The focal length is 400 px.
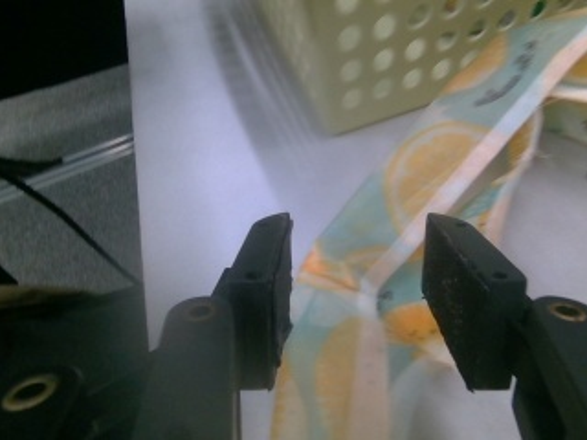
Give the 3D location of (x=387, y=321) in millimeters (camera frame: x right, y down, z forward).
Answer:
(33, 35, 137)

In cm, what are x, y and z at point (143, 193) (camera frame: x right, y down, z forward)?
(-7.2, -1.3, 20.0)

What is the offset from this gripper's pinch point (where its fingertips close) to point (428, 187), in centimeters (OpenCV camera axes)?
(3.0, -1.8, 2.5)

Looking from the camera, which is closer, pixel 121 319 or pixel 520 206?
pixel 520 206

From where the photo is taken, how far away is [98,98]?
1.422 m

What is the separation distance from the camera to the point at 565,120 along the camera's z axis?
0.167 meters

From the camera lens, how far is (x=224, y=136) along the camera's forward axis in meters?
0.213

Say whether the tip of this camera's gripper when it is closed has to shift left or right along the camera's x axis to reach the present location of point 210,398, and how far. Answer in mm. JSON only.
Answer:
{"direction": "left", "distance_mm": 28}

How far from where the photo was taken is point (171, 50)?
0.270 meters

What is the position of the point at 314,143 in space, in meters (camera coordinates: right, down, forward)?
(0.011, -0.038, 0.197)

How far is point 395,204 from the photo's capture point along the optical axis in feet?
0.459

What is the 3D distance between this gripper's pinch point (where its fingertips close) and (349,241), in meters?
0.033

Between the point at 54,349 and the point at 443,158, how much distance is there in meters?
0.263

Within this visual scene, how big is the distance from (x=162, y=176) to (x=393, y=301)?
0.130m

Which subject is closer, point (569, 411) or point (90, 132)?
point (569, 411)

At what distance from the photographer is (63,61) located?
1290 millimetres

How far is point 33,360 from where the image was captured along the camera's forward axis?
0.847ft

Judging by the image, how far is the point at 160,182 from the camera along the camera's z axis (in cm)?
20.2

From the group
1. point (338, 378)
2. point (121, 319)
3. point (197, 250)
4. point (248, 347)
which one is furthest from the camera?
point (121, 319)

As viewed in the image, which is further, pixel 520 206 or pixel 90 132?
pixel 90 132

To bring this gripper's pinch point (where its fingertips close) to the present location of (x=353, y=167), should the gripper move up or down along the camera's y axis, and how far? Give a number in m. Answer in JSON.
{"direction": "up", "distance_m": 0.031}

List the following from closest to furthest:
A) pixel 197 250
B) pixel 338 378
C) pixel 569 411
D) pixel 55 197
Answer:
pixel 569 411
pixel 338 378
pixel 197 250
pixel 55 197

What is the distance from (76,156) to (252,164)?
126.1 centimetres

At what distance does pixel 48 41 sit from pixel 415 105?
1.389 meters

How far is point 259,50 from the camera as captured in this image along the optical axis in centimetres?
25.1

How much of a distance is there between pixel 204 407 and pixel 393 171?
0.114 metres

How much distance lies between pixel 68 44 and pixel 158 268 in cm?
136.1
